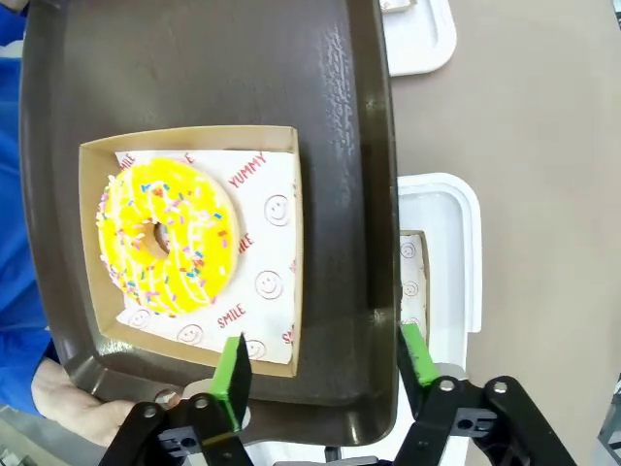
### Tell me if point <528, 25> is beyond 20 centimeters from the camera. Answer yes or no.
Yes.

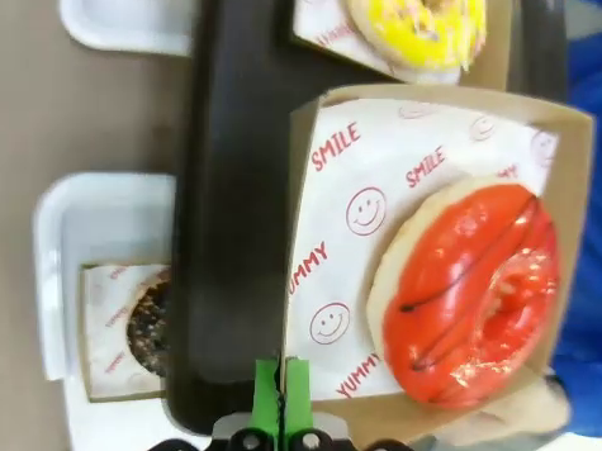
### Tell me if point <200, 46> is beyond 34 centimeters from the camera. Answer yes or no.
No.

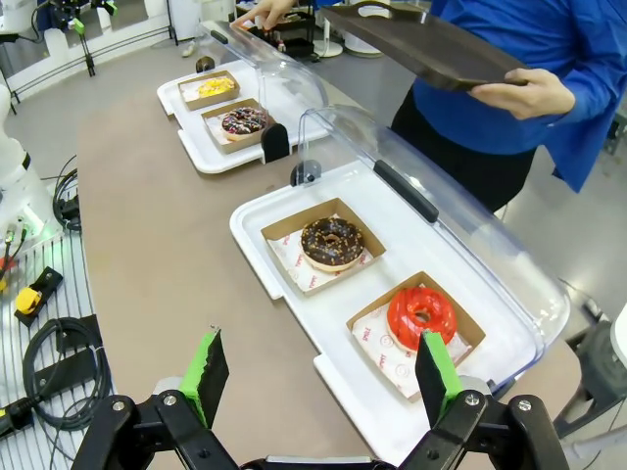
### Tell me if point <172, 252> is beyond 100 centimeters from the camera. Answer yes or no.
No.

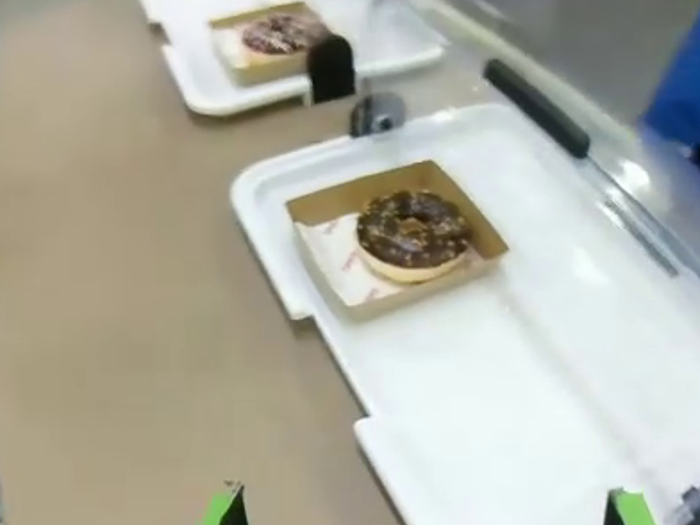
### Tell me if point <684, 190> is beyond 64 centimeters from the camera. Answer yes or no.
No.

